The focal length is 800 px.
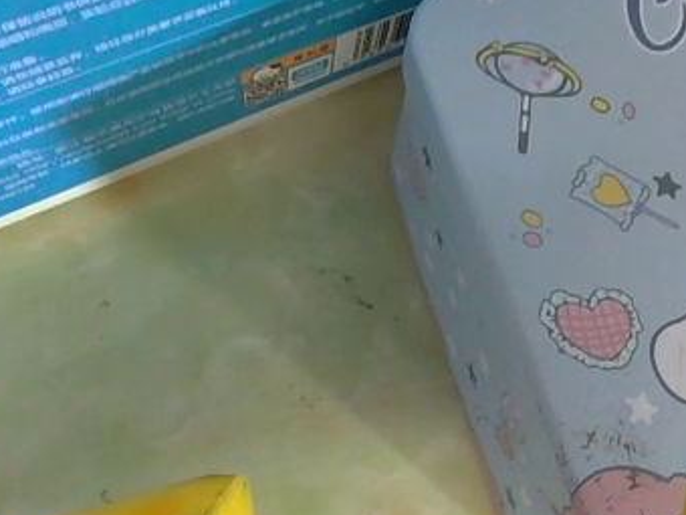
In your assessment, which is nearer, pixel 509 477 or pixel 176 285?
pixel 509 477

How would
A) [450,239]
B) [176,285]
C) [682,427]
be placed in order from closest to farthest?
[682,427], [450,239], [176,285]

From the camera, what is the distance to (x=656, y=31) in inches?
6.51

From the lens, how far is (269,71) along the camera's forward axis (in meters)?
0.20

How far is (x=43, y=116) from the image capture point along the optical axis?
17.1 cm

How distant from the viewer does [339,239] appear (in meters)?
0.23

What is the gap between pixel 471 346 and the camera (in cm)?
18.4

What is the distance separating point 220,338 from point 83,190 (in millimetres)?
52

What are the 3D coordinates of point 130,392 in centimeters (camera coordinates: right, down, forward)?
(-5.3, 3.4, 21.2)

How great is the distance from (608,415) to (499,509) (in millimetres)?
74

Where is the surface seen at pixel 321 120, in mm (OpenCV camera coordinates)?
(-6, -41, 238)

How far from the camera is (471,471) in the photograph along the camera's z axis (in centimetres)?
20.9

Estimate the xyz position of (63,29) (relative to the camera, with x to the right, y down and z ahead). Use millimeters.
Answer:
(-49, -41, 148)

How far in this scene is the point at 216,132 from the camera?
0.22 m

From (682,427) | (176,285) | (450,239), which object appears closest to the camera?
(682,427)

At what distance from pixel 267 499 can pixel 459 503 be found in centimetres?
4.9

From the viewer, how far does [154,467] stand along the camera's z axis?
0.21m

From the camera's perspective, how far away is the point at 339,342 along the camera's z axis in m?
0.22

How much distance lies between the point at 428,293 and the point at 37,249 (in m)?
0.10

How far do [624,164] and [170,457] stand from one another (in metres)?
0.13

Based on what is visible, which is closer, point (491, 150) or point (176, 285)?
point (491, 150)

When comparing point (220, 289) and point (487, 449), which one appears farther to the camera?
point (220, 289)

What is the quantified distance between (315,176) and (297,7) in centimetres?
6.5
